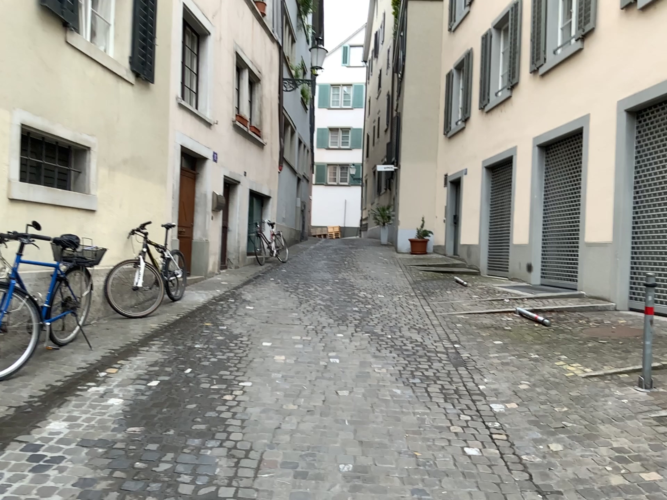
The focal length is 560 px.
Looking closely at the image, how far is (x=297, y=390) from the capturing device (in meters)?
4.05

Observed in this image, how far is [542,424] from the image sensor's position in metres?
3.53

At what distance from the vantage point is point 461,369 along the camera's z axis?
4.70 meters

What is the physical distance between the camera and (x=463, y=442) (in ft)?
10.7

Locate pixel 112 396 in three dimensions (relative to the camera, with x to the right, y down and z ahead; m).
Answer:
(-1.47, 0.99, 3.78)

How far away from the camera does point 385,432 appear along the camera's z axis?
3.37 meters

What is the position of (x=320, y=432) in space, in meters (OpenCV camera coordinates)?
(-0.05, 1.09, 3.33)

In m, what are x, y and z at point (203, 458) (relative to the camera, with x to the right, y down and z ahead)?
(-0.66, 1.10, 2.93)

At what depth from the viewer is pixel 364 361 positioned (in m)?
4.89

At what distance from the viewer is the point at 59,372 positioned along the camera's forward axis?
13.7 feet

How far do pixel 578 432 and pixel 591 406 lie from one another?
18.9 inches

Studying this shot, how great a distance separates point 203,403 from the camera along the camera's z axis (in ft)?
12.2

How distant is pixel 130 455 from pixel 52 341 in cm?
244

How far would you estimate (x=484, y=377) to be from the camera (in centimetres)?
448
